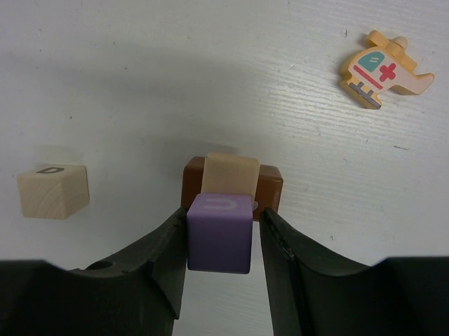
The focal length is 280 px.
Query: If the light tan block near column 53, row 190 had been mistakenly moved to exactly where the purple cube near column 219, row 217 is, which way would it need to go back in the image, right or left?
Result: left
Query: If the light tan block near column 53, row 190 were knocked straight sideways toward the closer of the photo's left and right edges, which edge would it head for, left or right?
Result: left
